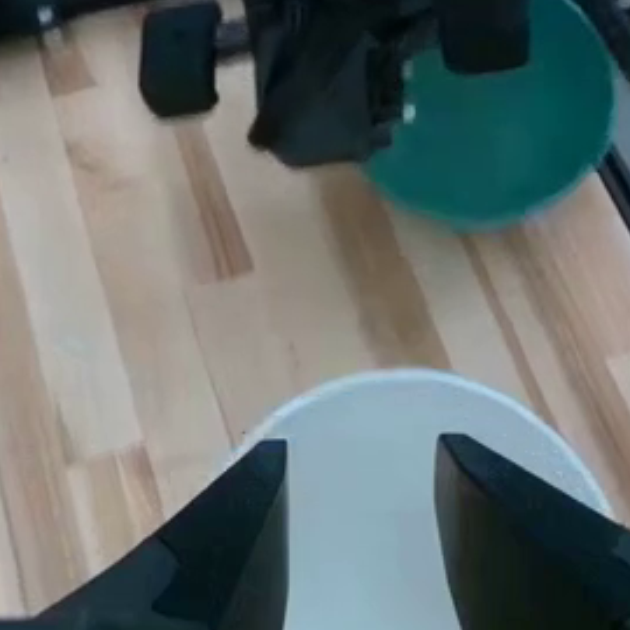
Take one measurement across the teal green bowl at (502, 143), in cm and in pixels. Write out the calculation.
Real size ≈ 14.9 cm
Opposite edges: (380, 191), (607, 57)
Size in pixels = √((607 - 380)² + (191 - 57)²) = 264 px
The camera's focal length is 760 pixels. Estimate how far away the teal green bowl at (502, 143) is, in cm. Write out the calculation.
Depth = focal length · real size / size in pixels = 760 · 14.9 / 264 = 42.9 cm
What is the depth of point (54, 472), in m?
0.41
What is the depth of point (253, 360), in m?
0.43
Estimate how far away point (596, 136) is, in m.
0.43
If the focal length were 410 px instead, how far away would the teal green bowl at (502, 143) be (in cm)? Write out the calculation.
Depth = focal length · real size / size in pixels = 410 · 14.9 / 264 = 23.1 cm
